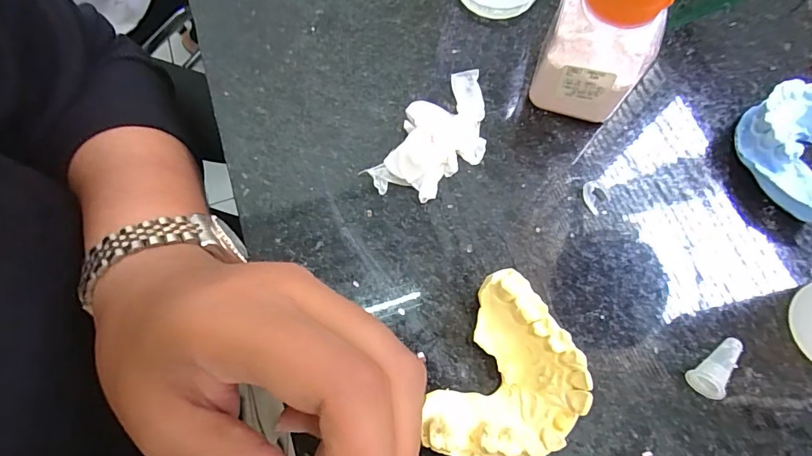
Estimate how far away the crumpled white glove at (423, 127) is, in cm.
20.7
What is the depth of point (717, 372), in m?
0.169
